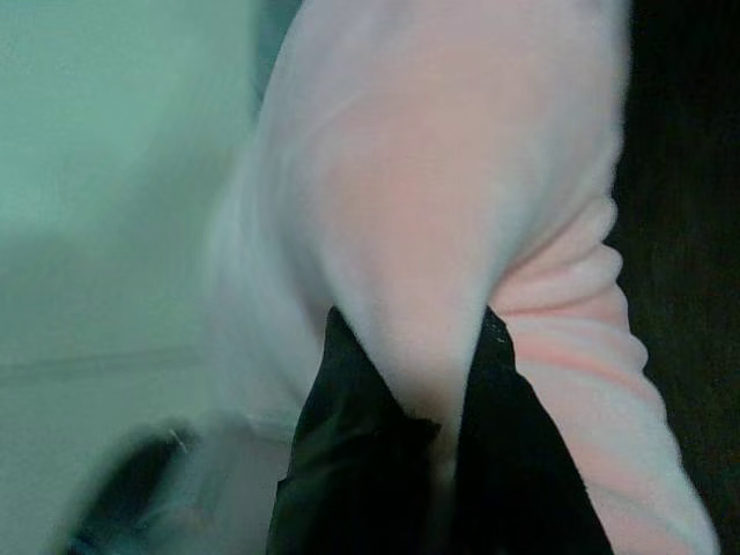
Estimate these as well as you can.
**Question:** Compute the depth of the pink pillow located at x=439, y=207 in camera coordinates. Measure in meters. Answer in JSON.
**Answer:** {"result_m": 0.069}

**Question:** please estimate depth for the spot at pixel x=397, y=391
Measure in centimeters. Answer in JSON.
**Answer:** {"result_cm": 6.2}

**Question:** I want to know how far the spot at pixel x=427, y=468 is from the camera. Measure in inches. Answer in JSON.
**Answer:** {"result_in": 2.4}

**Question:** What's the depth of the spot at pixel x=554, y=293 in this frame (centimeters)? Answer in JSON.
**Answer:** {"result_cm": 12.0}

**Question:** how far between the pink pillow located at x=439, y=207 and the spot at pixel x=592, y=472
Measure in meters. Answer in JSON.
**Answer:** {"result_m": 0.069}

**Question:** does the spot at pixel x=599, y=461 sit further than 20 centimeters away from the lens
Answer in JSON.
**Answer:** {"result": false}

